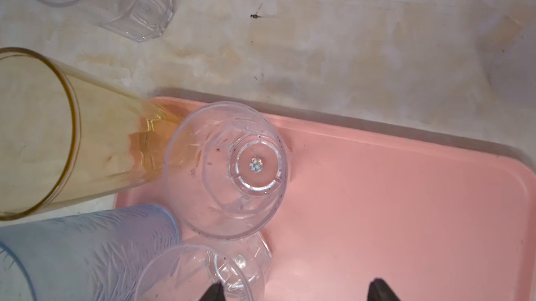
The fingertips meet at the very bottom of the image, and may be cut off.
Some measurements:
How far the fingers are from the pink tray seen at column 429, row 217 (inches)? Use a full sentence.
The Euclidean distance from the gripper fingertips to the pink tray seen at column 429, row 217 is 7.4 in.
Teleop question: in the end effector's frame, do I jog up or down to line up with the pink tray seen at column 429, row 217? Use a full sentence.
In the gripper's own frame, the vertical direction toward the pink tray seen at column 429, row 217 is down.
